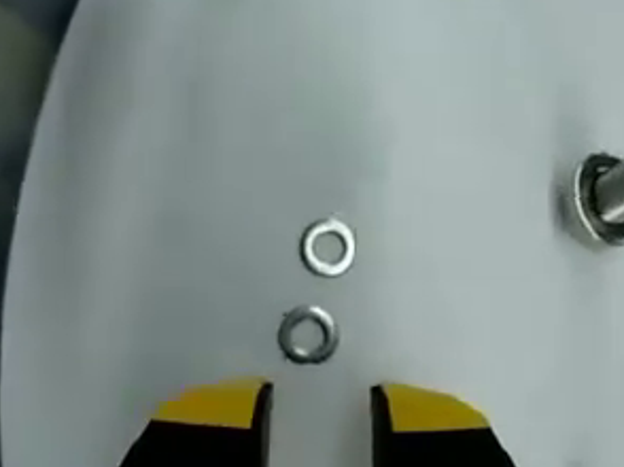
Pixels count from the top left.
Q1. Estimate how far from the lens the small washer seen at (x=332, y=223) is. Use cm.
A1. ~15.2 centimetres

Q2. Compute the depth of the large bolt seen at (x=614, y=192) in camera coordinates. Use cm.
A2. ~12.5 centimetres

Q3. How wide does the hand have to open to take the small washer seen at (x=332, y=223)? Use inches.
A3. ~0.7 inches

